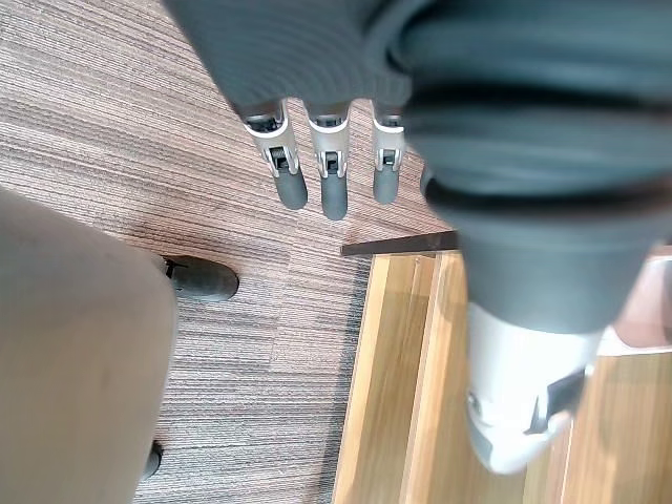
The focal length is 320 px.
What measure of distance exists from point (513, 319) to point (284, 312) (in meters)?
0.549

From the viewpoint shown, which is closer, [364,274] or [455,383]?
[455,383]

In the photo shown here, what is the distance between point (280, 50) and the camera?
70 mm

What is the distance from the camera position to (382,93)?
0.078m

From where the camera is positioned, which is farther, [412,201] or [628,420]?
[412,201]

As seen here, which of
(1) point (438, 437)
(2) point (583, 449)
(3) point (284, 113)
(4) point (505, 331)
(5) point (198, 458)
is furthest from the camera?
(5) point (198, 458)

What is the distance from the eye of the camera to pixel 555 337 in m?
0.063

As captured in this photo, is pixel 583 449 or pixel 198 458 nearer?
pixel 583 449

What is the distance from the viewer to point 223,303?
543 mm

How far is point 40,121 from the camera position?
438 mm

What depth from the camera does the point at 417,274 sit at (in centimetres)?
56.5

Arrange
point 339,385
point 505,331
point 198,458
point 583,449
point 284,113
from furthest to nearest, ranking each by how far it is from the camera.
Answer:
1. point 339,385
2. point 198,458
3. point 583,449
4. point 284,113
5. point 505,331

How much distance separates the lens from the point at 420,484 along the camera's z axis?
1.222 feet

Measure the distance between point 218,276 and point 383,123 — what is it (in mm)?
445

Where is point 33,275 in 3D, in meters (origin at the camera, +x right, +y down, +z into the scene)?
(-0.117, 0.006, 0.118)

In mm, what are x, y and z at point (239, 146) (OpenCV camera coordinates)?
(-182, -197, 549)

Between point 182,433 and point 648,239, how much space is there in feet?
2.078

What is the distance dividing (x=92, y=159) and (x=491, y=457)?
592mm

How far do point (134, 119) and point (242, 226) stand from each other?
0.725 feet

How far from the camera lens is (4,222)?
0.116 metres

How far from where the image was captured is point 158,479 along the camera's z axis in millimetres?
504

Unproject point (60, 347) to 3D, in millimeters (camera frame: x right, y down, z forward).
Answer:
(-110, 34, 122)

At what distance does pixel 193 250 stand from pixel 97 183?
16.1cm
